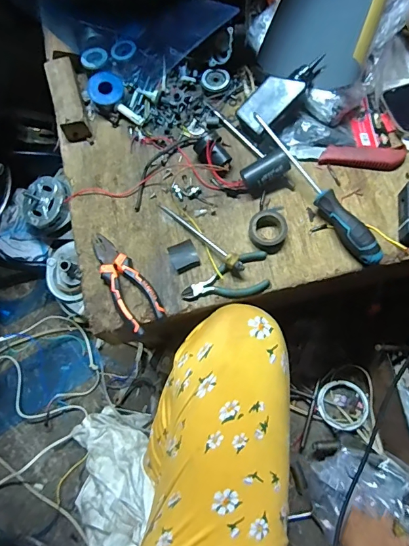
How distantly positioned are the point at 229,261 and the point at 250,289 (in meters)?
0.05

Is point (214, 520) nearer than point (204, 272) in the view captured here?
Yes

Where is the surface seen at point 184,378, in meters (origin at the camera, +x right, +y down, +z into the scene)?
(-0.025, 0.130, 0.488)

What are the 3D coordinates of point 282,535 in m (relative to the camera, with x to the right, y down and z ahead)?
(0.089, 0.298, 0.451)

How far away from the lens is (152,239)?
54.8 cm

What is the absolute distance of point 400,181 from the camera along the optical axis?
1.822 feet

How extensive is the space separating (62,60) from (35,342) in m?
0.54

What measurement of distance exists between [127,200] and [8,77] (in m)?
0.51

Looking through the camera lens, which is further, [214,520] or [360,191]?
[360,191]

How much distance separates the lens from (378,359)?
2.334ft

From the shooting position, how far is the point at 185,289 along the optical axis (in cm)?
51.6

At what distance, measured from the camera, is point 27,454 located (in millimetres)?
761

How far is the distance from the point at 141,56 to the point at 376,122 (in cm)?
37.3

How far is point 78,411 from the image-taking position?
79.7cm

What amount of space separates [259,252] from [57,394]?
0.52 meters

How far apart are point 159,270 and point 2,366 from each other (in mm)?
494

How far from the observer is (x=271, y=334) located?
0.49m

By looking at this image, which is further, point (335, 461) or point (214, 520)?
point (335, 461)

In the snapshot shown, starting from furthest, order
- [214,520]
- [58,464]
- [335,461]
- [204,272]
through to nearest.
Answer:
[58,464] > [335,461] > [204,272] > [214,520]

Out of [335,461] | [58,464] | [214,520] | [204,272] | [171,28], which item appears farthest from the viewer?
[58,464]

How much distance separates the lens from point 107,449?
695 millimetres

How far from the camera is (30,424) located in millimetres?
784

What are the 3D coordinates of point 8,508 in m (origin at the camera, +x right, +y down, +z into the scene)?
(-0.361, 0.435, 0.732)
